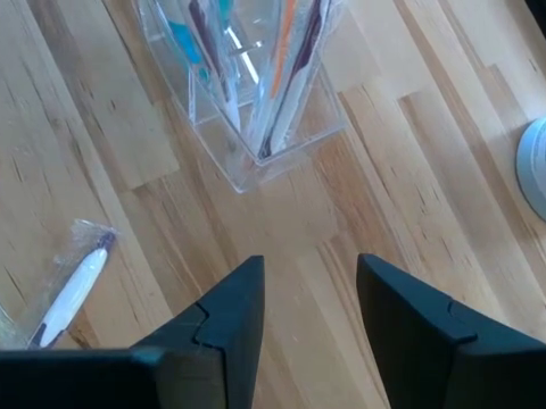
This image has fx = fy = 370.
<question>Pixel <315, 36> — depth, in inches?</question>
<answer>7.1</answer>
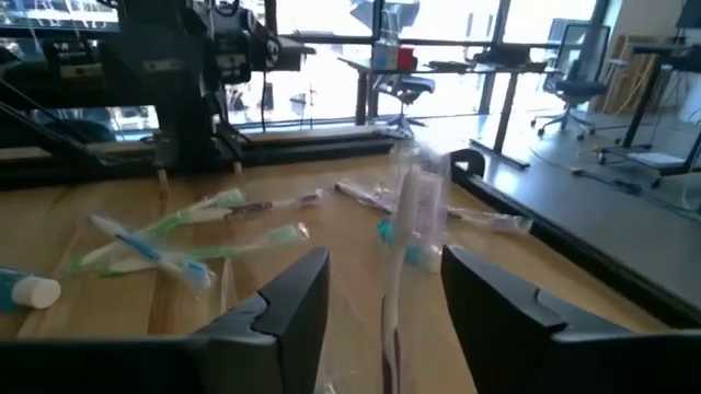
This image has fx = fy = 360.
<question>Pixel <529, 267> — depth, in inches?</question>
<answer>14.3</answer>
